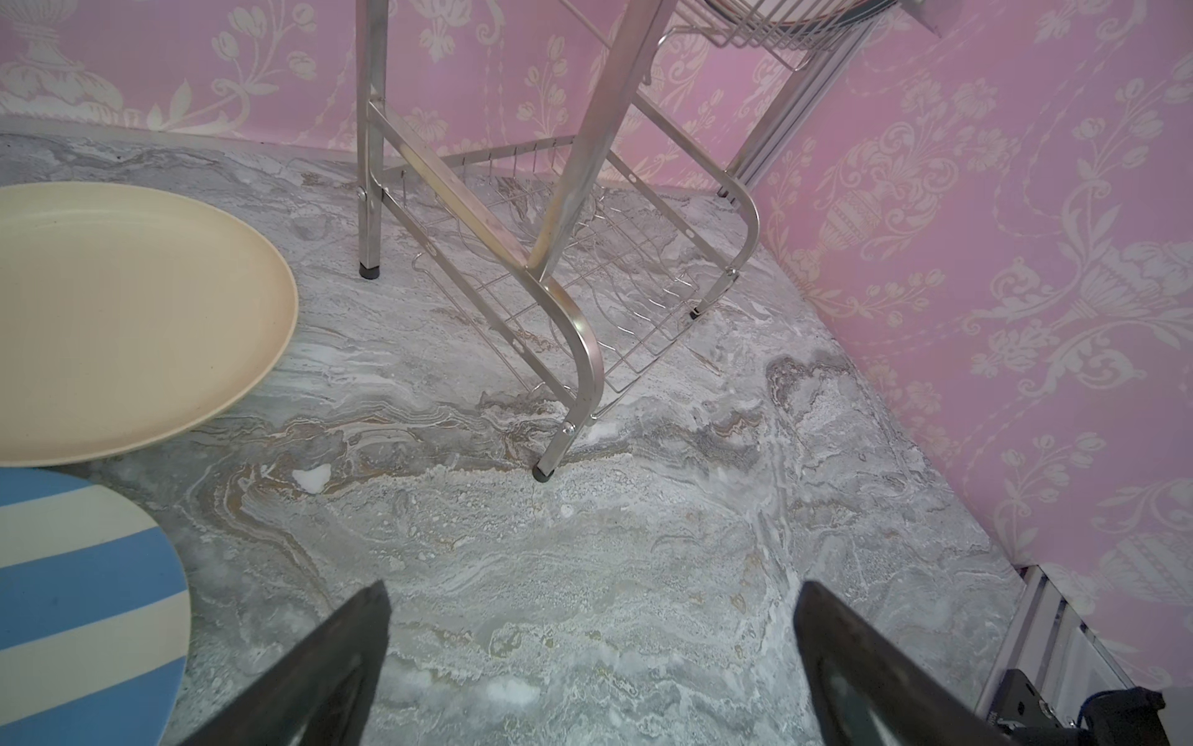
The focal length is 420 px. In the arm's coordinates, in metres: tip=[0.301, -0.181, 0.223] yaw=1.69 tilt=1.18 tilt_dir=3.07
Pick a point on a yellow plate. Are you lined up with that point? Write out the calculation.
Yellow plate: at (151, 296)
Where the gripper would land if lowered vertically: (435, 680)
Error right in the picture: about -0.233 m
Error up in the picture: about 0.199 m
Picture right, in the arm's axes = (cos(yaw), sin(yaw)) = (cos(1.69), sin(1.69)) = (-0.119, 0.993)
Picture up, in the arm's axes = (-sin(yaw), cos(yaw)) = (-0.993, -0.119)
Move = error right * picture right + error up * picture up = -0.233 * (-0.119, 0.993) + 0.199 * (-0.993, -0.119) = (-0.170, -0.255) m
Goal = tip + move = (0.301, -0.181) + (-0.170, -0.255) = (0.131, -0.436) m
Distance to move = sqrt((-0.170)^2 + (-0.255)^2) = 0.306 m
Lined up (within 0.02 m)? 0.306 >= 0.02, so no
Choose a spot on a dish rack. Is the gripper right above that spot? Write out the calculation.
Dish rack: at (540, 242)
Where the gripper would land if lowered vertically: (435, 680)
Error right in the picture: about -0.009 m, after correcting for the viewing angle (in raw pixels, the point is right of the landing spot)
Error up in the picture: about 0.170 m
Picture right, in the arm's axes = (cos(yaw), sin(yaw)) = (cos(1.69), sin(1.69)) = (-0.119, 0.993)
Picture up, in the arm's axes = (-sin(yaw), cos(yaw)) = (-0.993, -0.119)
Move = error right * picture right + error up * picture up = -0.009 * (-0.119, 0.993) + 0.170 * (-0.993, -0.119) = (-0.168, -0.029) m
Goal = tip + move = (0.301, -0.181) + (-0.168, -0.029) = (0.133, -0.210) m
Distance to move = sqrt((-0.168)^2 + (-0.029)^2) = 0.170 m
Lined up (within 0.02 m)? 0.170 >= 0.02, so no
